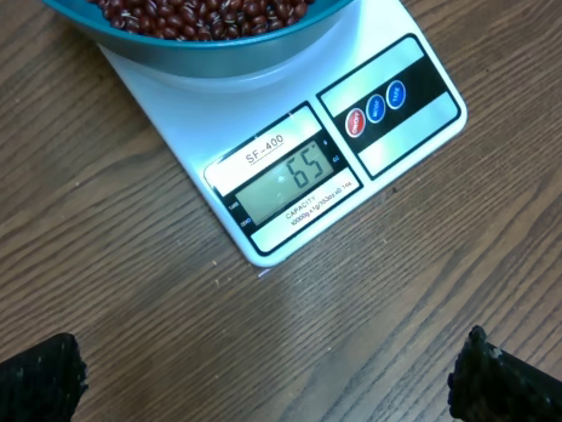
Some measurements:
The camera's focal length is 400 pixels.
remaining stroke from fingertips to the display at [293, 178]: 13 centimetres.
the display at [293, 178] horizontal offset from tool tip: 1 centimetre right.
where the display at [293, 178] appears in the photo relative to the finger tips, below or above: Above.
